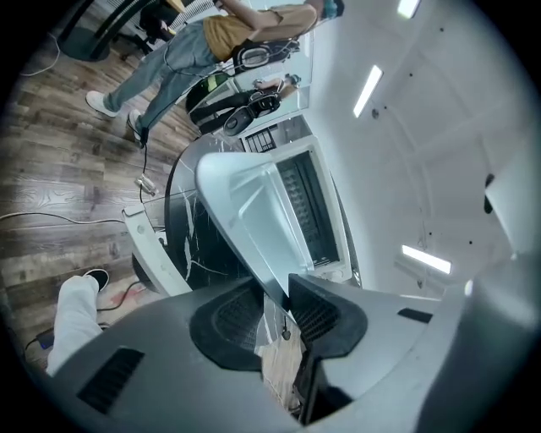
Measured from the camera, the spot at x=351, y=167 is 3.0 meters away.
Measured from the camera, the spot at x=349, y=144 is 2.9 meters away.
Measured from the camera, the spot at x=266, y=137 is 3.6 meters away.
